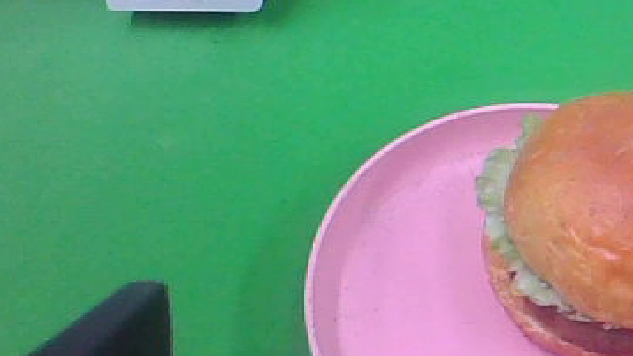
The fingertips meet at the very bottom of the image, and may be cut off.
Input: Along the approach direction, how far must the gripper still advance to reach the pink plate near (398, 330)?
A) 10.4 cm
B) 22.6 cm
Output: B) 22.6 cm
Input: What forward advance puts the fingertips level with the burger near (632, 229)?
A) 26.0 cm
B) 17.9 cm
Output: B) 17.9 cm
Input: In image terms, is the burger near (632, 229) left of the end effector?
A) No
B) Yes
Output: A) No
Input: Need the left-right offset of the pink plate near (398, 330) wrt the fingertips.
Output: 1.0 cm to the left.
